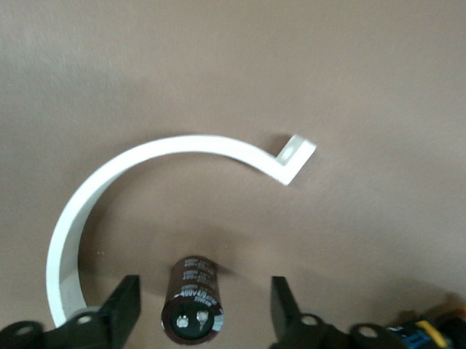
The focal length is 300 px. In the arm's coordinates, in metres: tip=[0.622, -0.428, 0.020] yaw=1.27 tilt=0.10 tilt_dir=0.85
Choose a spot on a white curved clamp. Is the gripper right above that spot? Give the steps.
White curved clamp: pixel (120, 165)
Spot straight below the gripper: (204, 299)
Error right in the picture ≈ -0.040 m
Error up in the picture ≈ 0.075 m
Picture right, in the arm's axes = (cos(yaw), sin(yaw)) = (cos(1.27), sin(1.27)) = (0.296, 0.955)
Picture up, in the arm's axes = (-sin(yaw), cos(yaw)) = (-0.955, 0.296)
Move = error right · picture right + error up · picture up = -0.040 · (0.296, 0.955) + 0.075 · (-0.955, 0.296) = (-0.083, -0.016) m
New position = tip + move = (0.622, -0.428) + (-0.083, -0.016) = (0.539, -0.444) m
Distance to move = √((-0.083)² + (-0.016)²) = 0.085 m
Lined up (within 0.02 m)? 0.085 ≥ 0.02, so no
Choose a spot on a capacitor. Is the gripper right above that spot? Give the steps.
Capacitor: pixel (193, 300)
Spot straight below the gripper: (204, 299)
Error right in the picture ≈ -0.006 m
Error up in the picture ≈ 0.012 m
Picture right, in the arm's axes = (cos(yaw), sin(yaw)) = (cos(1.27), sin(1.27)) = (0.296, 0.955)
Picture up, in the arm's axes = (-sin(yaw), cos(yaw)) = (-0.955, 0.296)
Move = error right · picture right + error up · picture up = -0.006 · (0.296, 0.955) + 0.012 · (-0.955, 0.296) = (-0.013, -0.002) m
New position = tip + move = (0.622, -0.428) + (-0.013, -0.002) = (0.609, -0.430) m
Distance to move = √((-0.013)² + (-0.002)²) = 0.013 m
Lined up (within 0.02 m)? 0.013 < 0.02, so yes
